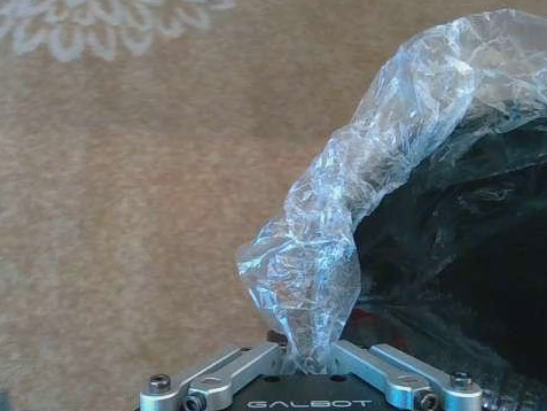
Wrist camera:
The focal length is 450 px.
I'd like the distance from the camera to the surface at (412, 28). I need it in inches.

27.9 in

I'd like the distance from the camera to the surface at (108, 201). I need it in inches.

18.9 in

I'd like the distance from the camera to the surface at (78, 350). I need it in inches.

16.0 in

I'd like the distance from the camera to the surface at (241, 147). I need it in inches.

21.5 in

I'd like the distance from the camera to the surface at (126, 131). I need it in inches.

20.5 in

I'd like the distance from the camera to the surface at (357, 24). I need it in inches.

27.0 in

